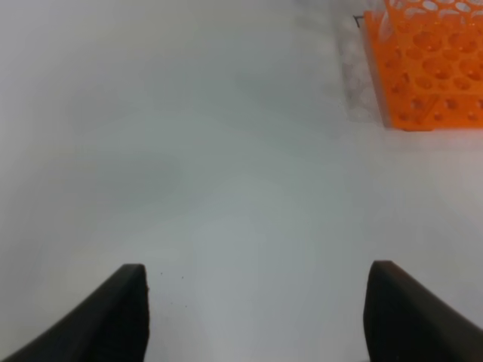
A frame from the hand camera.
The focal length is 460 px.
Still short of the rack at <430, 68> after the jaws advance 7 in straight ahead? Yes or no?

Yes.

what's the in-plane offset to the rack at <430, 68> from the tool tip's line
Answer in inches. No need to be exact.

Right by 7 in / up by 0 in.

